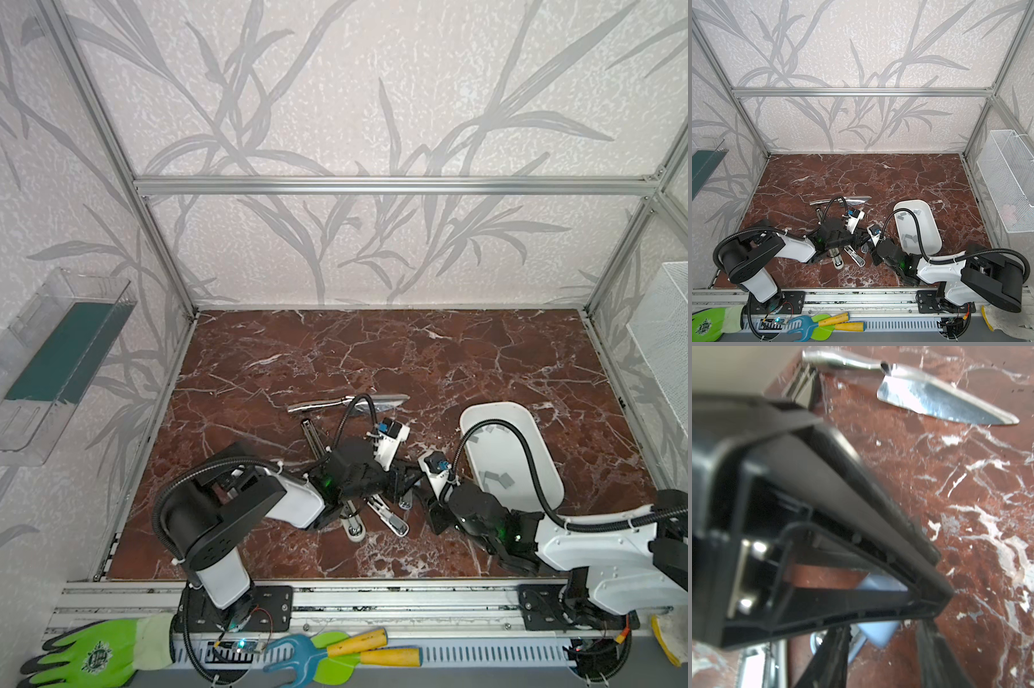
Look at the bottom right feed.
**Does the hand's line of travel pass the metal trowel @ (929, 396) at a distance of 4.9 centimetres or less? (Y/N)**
N

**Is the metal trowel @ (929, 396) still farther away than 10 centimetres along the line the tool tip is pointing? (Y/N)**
Y

